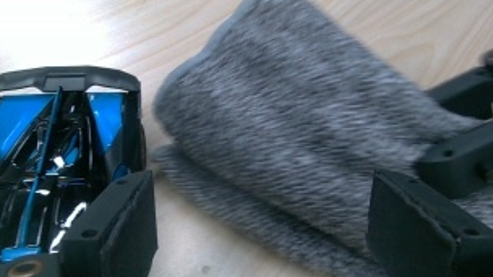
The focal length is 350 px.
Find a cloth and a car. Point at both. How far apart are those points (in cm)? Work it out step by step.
Cloth: pixel (307, 140), depth ≈ 13.6 cm
Car: pixel (38, 164), depth ≈ 13.1 cm
Difference across the image ≈ 10.2 cm
Depth difference = 13.6 - 13.1 = 0.5 cm
Total distance = √(difference across the image² + depth difference²) = √(10.2² + 0.5²) = 10.2 cm
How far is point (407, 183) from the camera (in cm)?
8.6
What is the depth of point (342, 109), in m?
0.134
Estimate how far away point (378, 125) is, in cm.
13.2
